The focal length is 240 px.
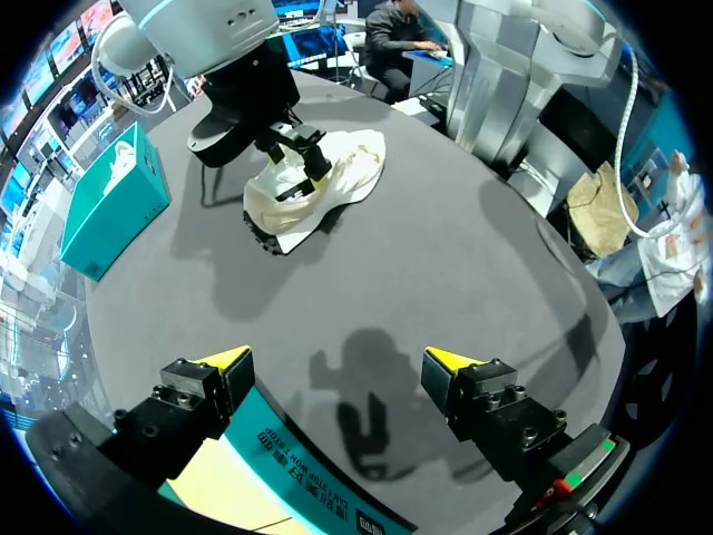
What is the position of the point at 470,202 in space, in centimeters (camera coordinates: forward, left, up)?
(39.3, -23.0, 12.2)

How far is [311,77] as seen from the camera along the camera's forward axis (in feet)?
2.051

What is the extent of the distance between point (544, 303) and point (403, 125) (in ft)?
1.627

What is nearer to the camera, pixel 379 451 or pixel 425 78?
pixel 379 451

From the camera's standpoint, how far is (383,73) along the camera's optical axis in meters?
1.148

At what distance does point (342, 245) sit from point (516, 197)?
0.395 metres

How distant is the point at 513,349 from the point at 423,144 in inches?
17.60

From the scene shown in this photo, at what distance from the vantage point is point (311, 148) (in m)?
0.217

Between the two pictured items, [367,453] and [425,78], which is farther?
[425,78]

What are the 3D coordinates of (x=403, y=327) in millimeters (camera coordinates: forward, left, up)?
(309, -75, -82)

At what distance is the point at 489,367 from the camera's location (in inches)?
2.86

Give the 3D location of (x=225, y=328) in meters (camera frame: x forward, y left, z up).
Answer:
(0.306, 0.182, -0.091)

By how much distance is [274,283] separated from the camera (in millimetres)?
334

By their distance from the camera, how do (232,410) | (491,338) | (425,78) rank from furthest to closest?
(425,78)
(491,338)
(232,410)

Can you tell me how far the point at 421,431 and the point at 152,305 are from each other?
485 mm

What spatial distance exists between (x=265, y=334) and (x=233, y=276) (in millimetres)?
108

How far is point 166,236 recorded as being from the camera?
14.63 inches

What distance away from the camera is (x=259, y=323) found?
310 mm

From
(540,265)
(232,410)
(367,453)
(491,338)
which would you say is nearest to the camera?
(232,410)

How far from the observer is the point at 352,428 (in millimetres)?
254

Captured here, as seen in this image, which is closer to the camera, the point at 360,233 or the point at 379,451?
the point at 379,451

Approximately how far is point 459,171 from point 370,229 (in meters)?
0.249

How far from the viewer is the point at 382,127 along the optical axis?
0.482 metres
